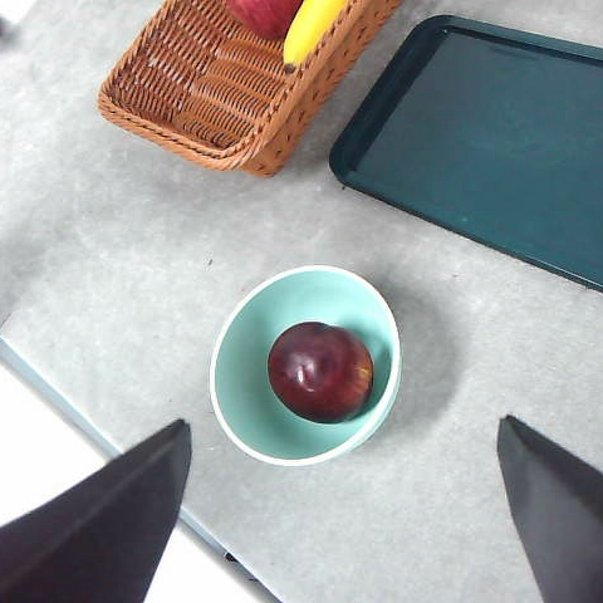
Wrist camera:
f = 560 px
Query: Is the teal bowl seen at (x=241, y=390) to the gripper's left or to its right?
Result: Left
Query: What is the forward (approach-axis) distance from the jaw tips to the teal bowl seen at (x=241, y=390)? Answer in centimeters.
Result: About 21cm
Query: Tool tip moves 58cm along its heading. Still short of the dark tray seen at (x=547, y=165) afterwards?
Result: No
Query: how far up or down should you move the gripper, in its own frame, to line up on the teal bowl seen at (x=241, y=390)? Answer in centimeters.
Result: 11cm down
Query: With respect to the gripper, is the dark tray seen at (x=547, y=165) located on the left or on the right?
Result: Right
